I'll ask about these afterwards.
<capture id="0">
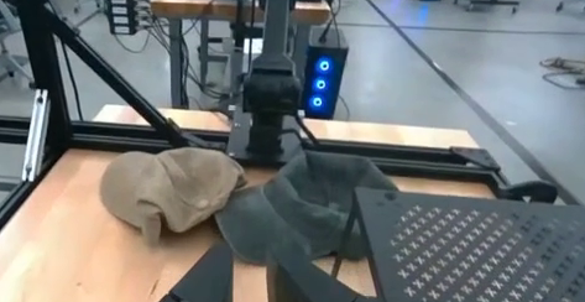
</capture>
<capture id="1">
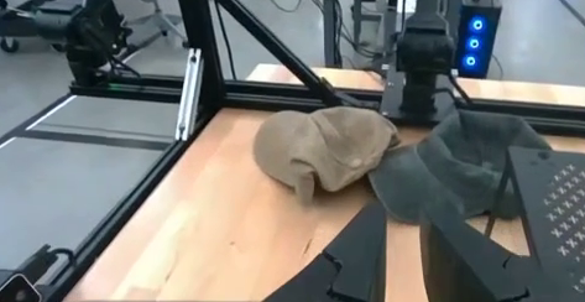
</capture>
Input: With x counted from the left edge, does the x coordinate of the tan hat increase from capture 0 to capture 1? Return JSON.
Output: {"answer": "yes"}
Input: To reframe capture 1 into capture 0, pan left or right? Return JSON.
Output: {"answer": "right"}
